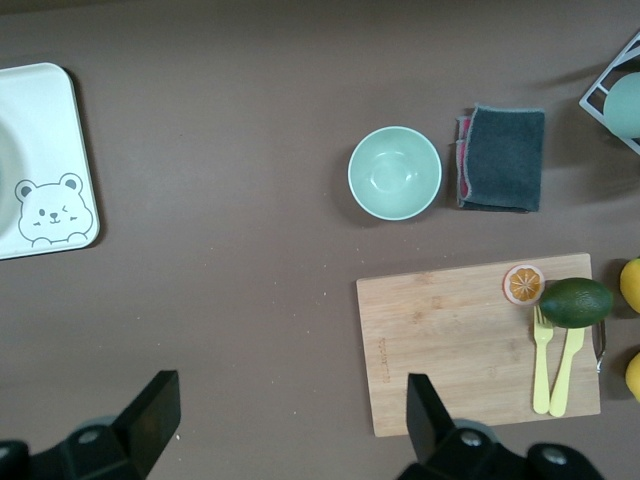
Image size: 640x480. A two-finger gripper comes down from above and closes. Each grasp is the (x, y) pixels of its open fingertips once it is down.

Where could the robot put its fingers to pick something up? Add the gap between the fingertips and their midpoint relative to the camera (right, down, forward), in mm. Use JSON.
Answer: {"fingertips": [[547, 325], [598, 278]], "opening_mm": 89, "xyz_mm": [333, 80, 511]}

